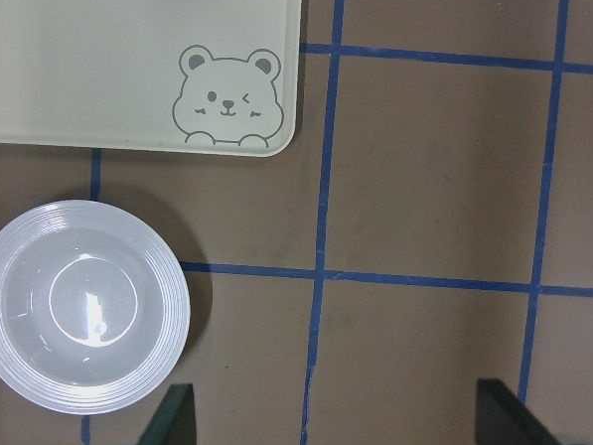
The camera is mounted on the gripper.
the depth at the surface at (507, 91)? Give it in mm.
about 487 millimeters
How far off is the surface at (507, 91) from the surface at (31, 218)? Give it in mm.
about 510 millimeters
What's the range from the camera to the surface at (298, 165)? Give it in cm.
about 49.2 centimeters
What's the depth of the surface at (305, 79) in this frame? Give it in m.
about 0.484 meters
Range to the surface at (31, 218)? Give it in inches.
about 18.3 inches
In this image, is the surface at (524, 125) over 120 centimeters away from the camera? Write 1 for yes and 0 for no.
0
